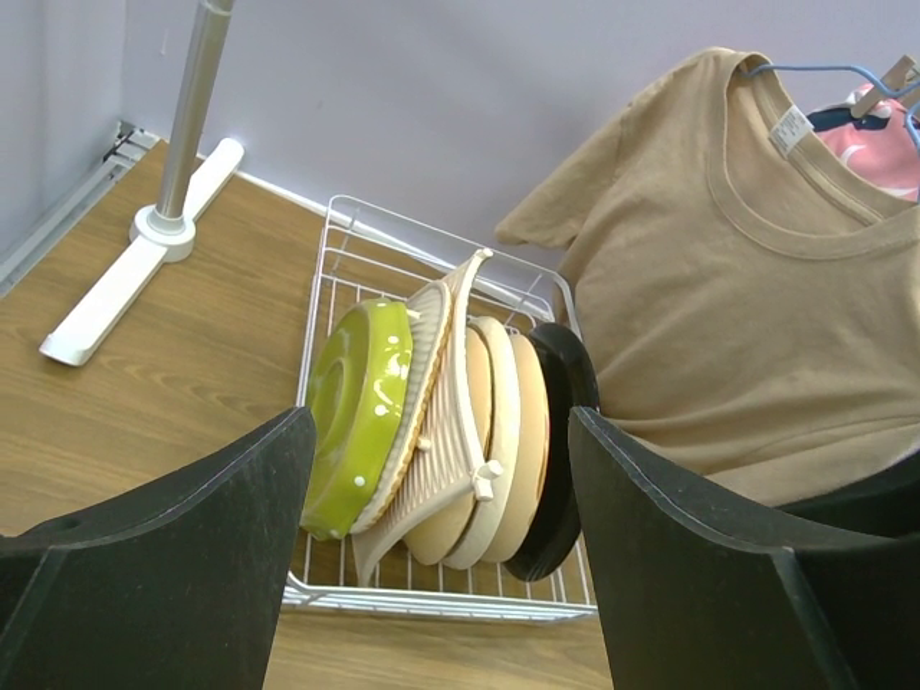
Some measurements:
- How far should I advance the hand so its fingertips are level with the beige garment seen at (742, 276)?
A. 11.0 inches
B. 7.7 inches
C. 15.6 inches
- A. 11.0 inches
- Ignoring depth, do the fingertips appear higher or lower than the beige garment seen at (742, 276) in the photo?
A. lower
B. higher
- A. lower
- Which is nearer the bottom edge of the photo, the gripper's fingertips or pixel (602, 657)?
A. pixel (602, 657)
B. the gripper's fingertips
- A. pixel (602, 657)
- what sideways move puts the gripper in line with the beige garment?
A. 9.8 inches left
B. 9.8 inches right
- B. 9.8 inches right
